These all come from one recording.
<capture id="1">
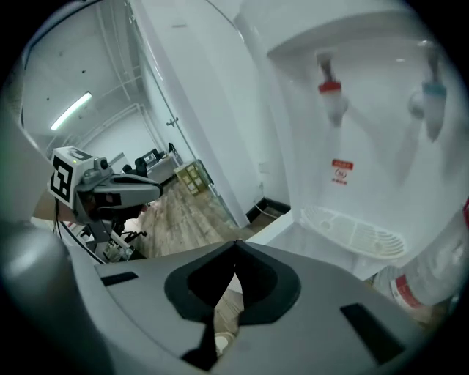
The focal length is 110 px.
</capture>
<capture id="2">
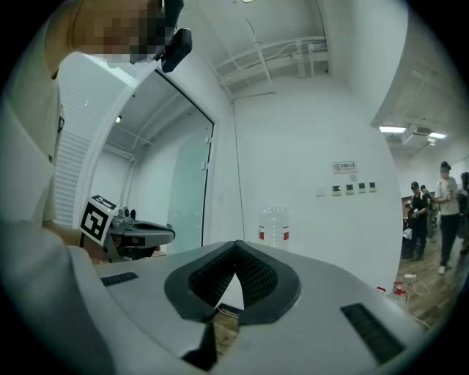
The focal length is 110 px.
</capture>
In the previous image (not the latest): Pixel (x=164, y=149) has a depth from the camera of 3.23 m.
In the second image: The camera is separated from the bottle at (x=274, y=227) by 0.77 m.
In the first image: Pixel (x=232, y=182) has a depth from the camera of 0.68 m.
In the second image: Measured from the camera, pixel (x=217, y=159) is 1.22 m away.
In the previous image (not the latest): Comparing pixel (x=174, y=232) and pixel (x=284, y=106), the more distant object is pixel (x=174, y=232).
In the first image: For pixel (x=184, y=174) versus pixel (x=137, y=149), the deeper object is pixel (x=137, y=149).
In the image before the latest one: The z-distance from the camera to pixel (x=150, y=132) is 2.88 m.
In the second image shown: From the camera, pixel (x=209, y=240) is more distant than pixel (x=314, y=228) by 0.18 m.
